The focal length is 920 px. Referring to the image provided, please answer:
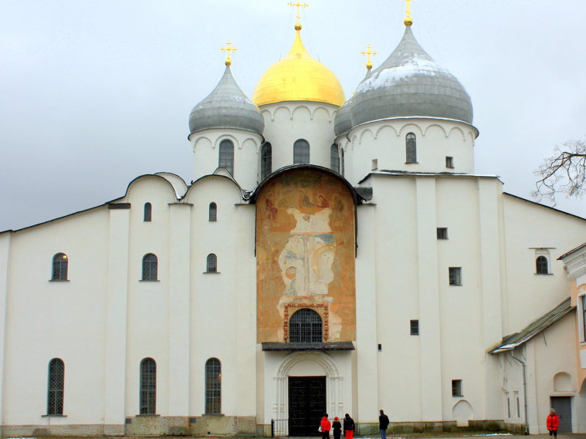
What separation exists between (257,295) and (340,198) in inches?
193

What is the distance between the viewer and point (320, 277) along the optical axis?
3465 cm

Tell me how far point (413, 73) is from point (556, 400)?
14340 millimetres

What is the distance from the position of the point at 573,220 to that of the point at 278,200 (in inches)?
462

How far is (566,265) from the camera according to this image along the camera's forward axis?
111ft

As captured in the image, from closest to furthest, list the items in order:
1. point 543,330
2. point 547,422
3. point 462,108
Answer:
point 547,422
point 543,330
point 462,108

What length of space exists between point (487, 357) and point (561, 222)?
6.30m

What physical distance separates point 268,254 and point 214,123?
28.2 feet

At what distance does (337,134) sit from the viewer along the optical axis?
4126 centimetres

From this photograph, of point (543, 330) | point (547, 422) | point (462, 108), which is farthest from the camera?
point (462, 108)

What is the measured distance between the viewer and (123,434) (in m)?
33.3

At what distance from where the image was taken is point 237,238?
115 feet

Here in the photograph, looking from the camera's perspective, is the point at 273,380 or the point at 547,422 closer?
the point at 547,422

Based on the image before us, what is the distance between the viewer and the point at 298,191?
3539 centimetres

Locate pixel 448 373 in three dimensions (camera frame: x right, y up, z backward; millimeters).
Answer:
(5837, -5782, -34284)

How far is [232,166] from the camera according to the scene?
40.7 m

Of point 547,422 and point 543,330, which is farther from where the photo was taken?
point 543,330

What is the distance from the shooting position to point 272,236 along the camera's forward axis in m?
34.9

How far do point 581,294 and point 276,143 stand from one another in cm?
1621

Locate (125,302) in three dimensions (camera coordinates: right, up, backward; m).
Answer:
(-6.20, -3.06, -34.35)

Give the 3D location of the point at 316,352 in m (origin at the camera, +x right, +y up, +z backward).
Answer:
(0.88, -4.92, -33.78)

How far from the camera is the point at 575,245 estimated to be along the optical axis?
35.7 metres
